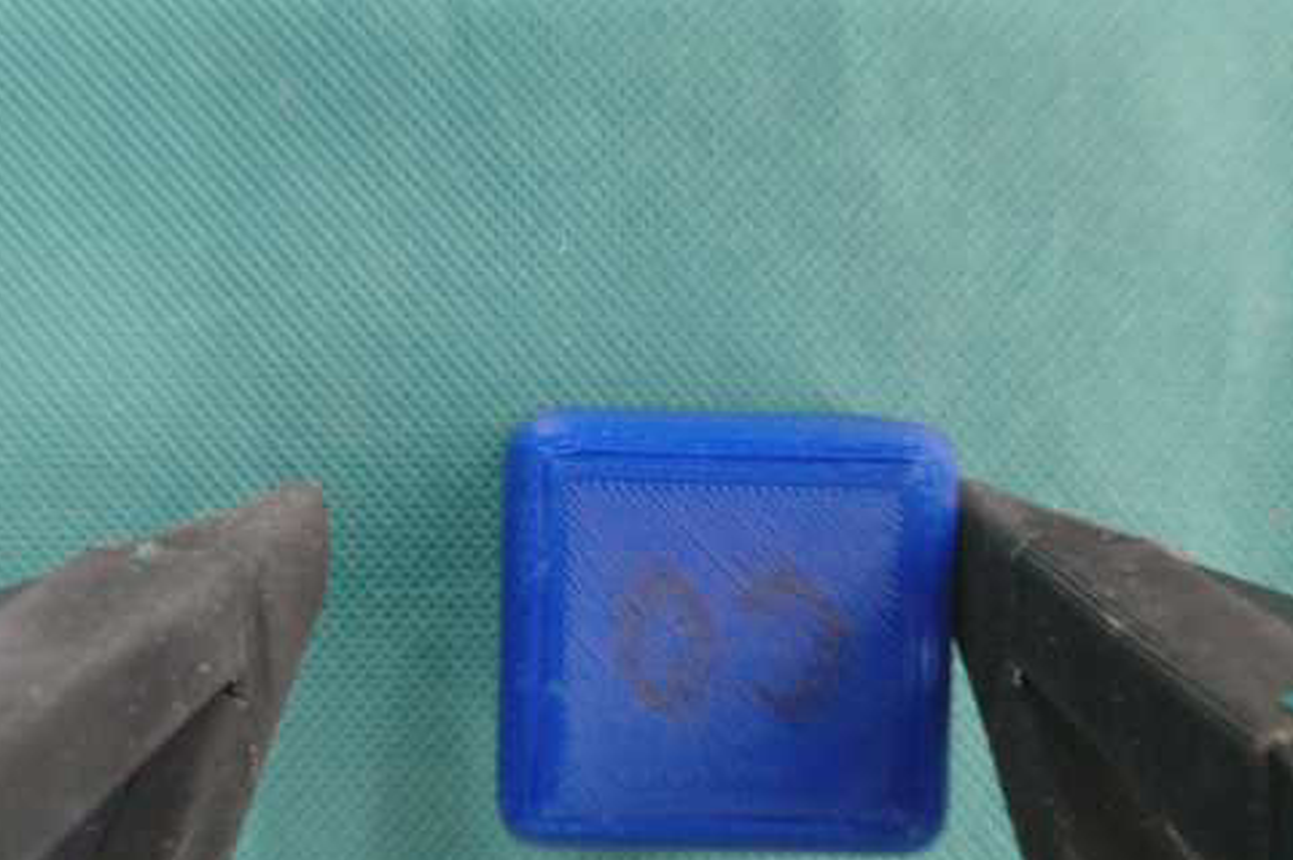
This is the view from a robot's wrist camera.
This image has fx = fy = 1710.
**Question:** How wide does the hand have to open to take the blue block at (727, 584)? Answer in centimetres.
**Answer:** About 3.9 cm across.

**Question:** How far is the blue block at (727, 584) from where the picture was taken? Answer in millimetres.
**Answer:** About 148 mm.

